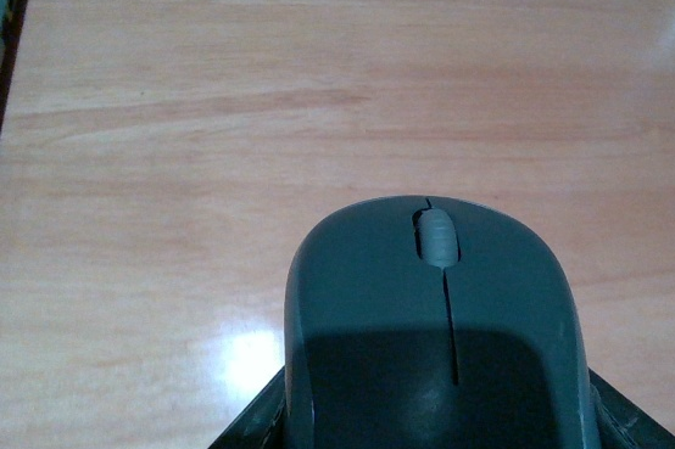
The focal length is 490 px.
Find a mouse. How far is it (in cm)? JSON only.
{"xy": [440, 433], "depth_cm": 7.2}
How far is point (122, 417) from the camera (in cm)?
12.9
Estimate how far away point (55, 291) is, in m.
0.144
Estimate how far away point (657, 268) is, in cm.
18.4
